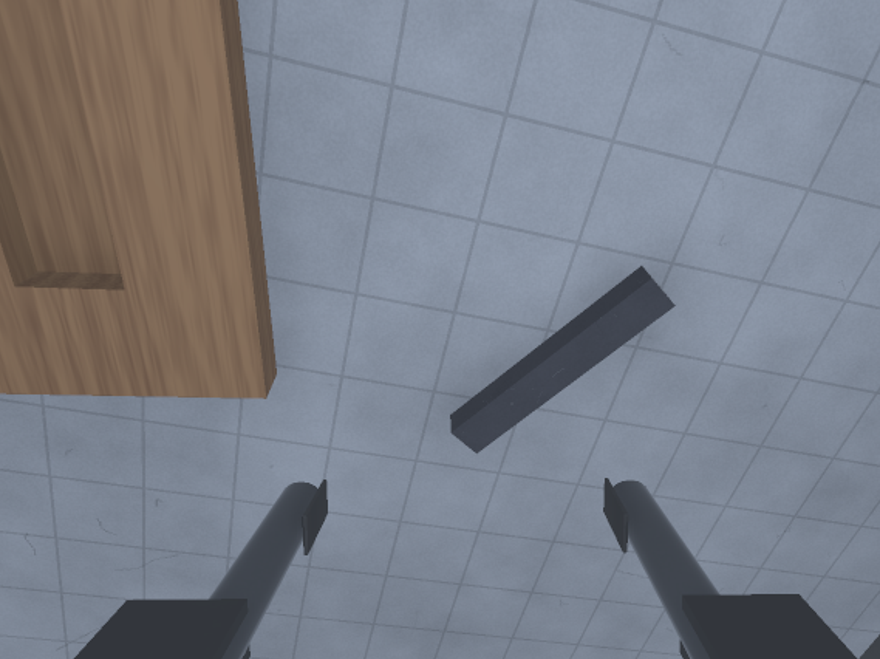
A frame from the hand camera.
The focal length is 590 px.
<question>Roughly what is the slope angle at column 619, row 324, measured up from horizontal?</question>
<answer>0°</answer>
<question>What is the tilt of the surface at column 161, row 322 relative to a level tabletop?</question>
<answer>0°</answer>
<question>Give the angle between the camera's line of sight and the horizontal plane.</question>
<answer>60°</answer>
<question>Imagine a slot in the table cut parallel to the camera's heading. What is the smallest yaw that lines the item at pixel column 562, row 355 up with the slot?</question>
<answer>46°</answer>
